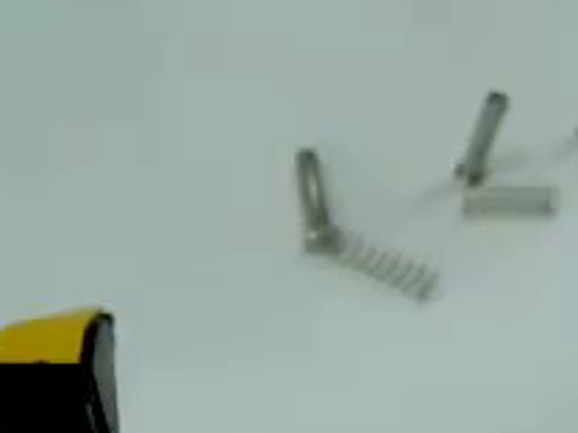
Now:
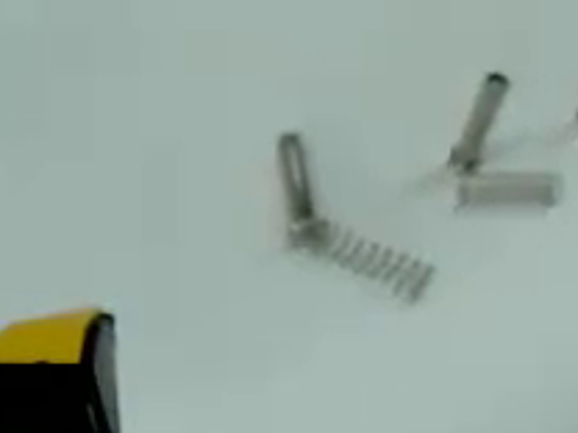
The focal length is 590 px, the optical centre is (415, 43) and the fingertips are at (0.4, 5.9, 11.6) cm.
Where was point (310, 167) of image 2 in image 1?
[325, 179]
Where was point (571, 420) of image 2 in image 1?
[571, 416]
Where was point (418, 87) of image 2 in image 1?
[425, 106]
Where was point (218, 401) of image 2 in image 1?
[235, 394]
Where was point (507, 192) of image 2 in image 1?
[509, 204]
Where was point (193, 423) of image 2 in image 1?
[204, 424]
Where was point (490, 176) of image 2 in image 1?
[493, 188]
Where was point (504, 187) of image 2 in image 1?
[506, 199]
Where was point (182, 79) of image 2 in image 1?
[203, 99]
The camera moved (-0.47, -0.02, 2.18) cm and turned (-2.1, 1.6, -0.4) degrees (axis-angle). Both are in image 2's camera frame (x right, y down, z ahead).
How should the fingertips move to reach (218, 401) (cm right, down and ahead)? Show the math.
Same point in image 1: (235, 394)
Lens distortion: too large to triangulate
Depth by eye ≈ 17.9 cm
Right of the camera ≈ -7.2 cm
Down from the camera ≈ 13.1 cm
From the fingertips = (right, down, depth) - fingertips = (-7.2, 13.1, 17.9) - (0.4, 5.9, 11.6) = (-7.6, 7.2, 6.3) cm
If I closed now, would that point be between the fingertips? no
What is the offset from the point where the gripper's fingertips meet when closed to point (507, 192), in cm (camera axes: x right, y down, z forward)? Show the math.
Same point in image 1: (509, 204)
Lens distortion: too large to triangulate
Depth by eye ≈ 28.2 cm
Right of the camera ≈ 4.5 cm
Down from the camera ≈ 7.4 cm
From the fingertips = (right, down, depth) - fingertips = (4.5, 7.4, 28.2) - (0.4, 5.9, 11.6) = (4.1, 1.5, 16.6) cm
If I closed now, would that point be between the fingertips? no
